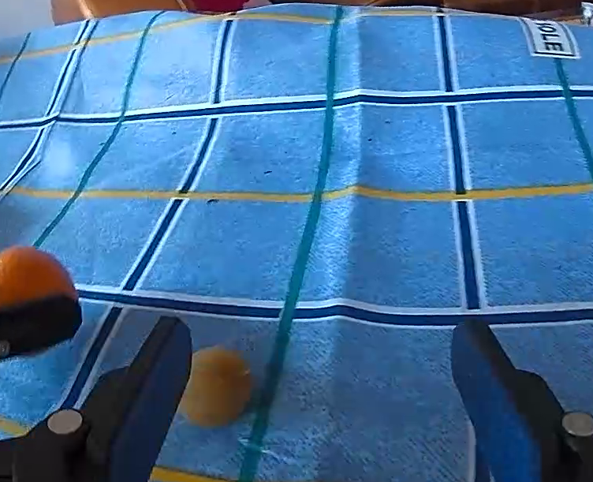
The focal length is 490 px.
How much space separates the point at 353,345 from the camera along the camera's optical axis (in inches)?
7.20

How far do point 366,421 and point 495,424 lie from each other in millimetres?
77

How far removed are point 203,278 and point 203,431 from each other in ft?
0.26

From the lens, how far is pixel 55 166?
1.026 feet

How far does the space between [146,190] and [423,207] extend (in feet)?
0.53

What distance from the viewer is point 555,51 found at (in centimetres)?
27.5

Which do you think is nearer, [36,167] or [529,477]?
[529,477]

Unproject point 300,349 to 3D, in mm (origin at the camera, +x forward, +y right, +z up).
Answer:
(184, 1, -42)

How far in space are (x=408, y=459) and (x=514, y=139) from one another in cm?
19.1

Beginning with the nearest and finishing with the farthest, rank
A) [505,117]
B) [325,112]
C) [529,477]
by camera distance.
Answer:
[529,477] → [505,117] → [325,112]

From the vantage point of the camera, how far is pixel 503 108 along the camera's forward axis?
0.879 ft

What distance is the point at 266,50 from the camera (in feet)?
1.04

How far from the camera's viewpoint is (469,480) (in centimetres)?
13.5

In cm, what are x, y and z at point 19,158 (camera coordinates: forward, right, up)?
(33.2, -21.9, 6.0)

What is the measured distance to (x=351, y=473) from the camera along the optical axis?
0.471 ft

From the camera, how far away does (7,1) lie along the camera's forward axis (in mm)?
1903

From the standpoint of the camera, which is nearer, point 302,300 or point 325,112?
point 302,300
